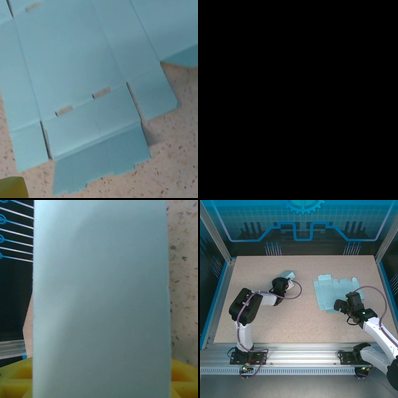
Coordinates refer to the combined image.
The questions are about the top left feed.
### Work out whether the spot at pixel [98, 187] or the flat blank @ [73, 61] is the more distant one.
flat blank @ [73, 61]

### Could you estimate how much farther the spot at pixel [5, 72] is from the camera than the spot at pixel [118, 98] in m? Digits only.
0.059

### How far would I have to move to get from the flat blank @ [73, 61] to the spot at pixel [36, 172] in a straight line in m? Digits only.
0.125

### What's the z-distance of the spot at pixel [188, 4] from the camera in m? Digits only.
0.212

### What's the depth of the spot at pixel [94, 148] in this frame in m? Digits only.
0.212

